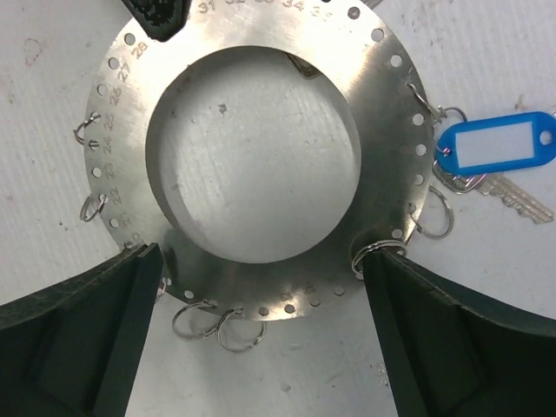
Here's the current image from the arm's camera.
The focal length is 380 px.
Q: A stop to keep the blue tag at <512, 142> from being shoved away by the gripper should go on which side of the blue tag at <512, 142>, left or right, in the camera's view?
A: right
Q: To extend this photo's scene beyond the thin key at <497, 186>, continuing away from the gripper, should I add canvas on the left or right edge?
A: right
